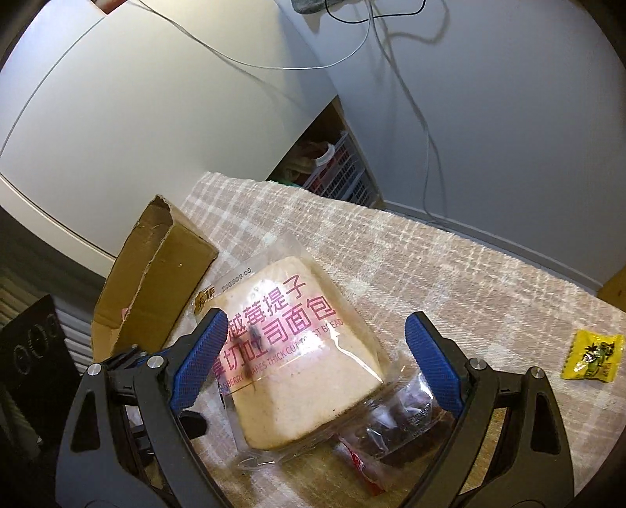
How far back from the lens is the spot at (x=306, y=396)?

0.091 meters

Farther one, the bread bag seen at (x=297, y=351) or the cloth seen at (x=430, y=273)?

the cloth

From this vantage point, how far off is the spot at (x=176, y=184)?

0.372 meters

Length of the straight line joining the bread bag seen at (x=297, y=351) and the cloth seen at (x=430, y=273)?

0.088 meters

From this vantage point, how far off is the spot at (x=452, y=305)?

0.117 meters

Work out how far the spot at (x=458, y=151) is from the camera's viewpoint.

0.469 meters

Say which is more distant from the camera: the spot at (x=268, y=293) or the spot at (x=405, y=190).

the spot at (x=405, y=190)

